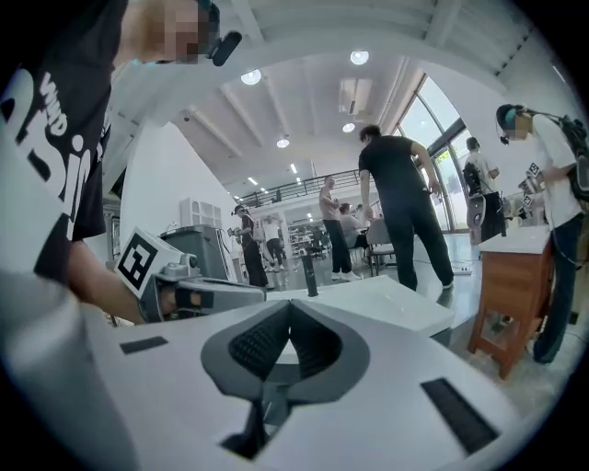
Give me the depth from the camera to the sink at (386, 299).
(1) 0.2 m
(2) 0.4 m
(2)
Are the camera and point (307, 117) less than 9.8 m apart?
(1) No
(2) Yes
(2)
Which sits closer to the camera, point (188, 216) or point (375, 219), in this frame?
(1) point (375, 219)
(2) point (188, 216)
(1)
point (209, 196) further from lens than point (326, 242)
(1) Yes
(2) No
(2)
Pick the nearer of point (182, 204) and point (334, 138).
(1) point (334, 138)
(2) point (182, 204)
(2)
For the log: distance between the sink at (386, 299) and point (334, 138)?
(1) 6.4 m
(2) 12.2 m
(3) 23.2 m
(1)
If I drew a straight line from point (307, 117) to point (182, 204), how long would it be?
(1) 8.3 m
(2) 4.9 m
(2)
